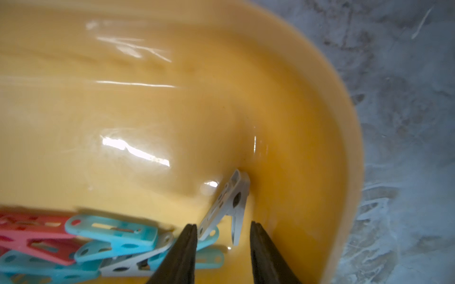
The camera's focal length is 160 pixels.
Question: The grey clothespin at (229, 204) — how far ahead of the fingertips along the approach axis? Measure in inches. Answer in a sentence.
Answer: In the pointing direction, the distance still to close between the jaws and the grey clothespin at (229, 204) is 0.6 inches.

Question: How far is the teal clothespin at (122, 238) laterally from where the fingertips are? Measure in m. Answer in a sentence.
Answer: Seen from the wrist camera, the teal clothespin at (122, 238) is offset from the fingertips by 0.069 meters left.

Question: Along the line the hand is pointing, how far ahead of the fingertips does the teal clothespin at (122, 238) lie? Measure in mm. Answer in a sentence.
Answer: The approach-axis offset between the TCP and the teal clothespin at (122, 238) is 6 millimeters.

